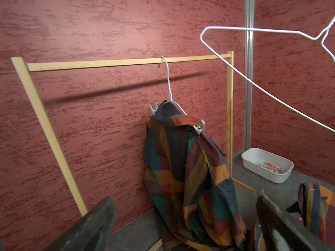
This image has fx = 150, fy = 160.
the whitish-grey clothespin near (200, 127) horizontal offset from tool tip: right 3 cm
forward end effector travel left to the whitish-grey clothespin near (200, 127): 22 cm
